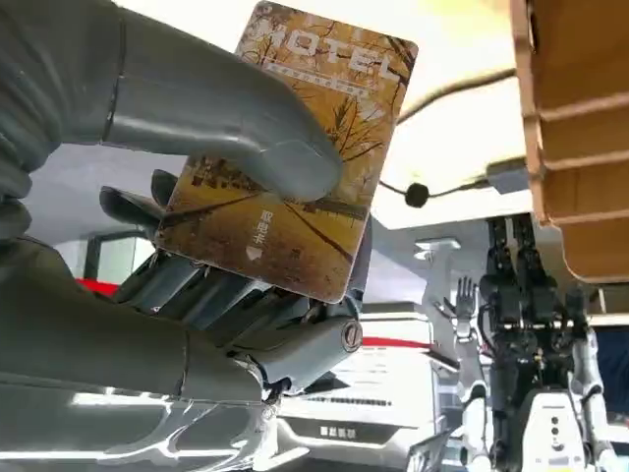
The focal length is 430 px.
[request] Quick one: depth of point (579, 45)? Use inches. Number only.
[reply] 5.1
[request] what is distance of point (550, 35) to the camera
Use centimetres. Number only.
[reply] 13.6
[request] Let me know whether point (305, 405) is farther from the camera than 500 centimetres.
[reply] yep
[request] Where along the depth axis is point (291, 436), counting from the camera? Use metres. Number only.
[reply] 8.211
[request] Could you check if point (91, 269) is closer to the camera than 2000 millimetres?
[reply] nope
